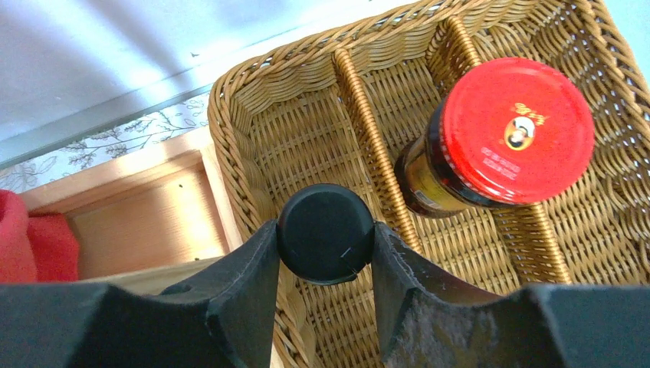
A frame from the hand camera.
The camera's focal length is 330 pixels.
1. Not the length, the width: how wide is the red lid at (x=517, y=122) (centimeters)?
7
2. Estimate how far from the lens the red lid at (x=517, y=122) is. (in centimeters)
14
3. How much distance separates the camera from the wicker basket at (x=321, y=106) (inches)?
11
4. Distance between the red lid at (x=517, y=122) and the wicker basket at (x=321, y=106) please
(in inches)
7
